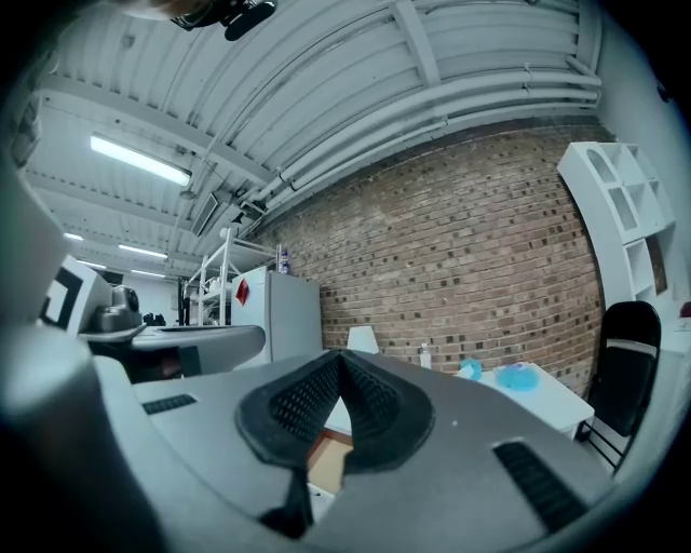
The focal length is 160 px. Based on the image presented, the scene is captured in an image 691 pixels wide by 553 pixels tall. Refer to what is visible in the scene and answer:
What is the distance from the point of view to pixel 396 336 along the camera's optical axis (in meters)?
1.036

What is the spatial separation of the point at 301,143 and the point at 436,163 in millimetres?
1332

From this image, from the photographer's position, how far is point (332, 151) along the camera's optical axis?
4.247 ft

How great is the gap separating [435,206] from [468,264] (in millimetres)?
457

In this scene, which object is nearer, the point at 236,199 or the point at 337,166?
the point at 337,166

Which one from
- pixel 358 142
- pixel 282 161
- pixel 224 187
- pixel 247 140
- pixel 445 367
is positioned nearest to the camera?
pixel 445 367

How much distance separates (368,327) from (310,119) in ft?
6.120

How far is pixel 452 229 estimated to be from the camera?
37.18 inches

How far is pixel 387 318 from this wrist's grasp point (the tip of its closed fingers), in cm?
107.6

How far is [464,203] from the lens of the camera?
2.993 ft

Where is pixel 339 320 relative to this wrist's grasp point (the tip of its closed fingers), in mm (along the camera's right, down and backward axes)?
(-22, 357, -1196)

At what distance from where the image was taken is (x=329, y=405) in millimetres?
90

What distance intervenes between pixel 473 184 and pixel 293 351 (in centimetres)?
171.1

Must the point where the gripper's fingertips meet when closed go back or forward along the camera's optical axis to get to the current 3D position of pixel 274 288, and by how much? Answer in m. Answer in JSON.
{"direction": "forward", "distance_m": 0.892}

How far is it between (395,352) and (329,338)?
56.1 centimetres

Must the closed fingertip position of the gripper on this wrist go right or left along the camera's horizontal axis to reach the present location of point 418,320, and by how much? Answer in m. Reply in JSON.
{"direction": "right", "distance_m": 0.496}

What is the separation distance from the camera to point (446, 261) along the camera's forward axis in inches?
37.08

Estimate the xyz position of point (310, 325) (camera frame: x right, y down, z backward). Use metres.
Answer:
(-0.252, 0.429, -1.211)

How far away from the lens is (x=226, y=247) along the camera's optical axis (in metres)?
1.273

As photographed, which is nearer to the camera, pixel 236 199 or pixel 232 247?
pixel 232 247

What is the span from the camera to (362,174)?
1.429 meters

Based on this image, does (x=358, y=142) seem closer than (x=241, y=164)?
Yes

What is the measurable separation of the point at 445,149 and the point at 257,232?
8.493 ft

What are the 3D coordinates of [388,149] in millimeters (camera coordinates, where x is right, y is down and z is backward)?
(412, -1104, -1265)

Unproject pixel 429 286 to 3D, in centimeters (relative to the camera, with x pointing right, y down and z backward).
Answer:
(55.7, 10.7, -98.0)

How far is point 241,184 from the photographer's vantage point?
1.846 m

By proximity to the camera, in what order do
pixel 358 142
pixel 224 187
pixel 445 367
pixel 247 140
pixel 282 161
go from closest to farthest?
1. pixel 445 367
2. pixel 358 142
3. pixel 247 140
4. pixel 282 161
5. pixel 224 187
